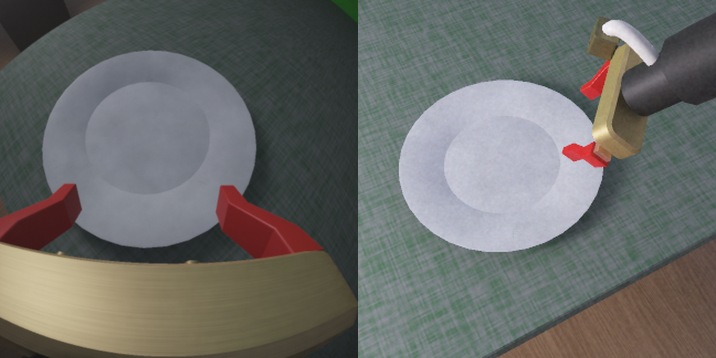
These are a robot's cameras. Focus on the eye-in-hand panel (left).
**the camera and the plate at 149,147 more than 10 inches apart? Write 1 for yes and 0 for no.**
0

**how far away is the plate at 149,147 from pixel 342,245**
327 millimetres

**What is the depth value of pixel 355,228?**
232 millimetres

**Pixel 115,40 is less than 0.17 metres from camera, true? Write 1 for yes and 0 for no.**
0

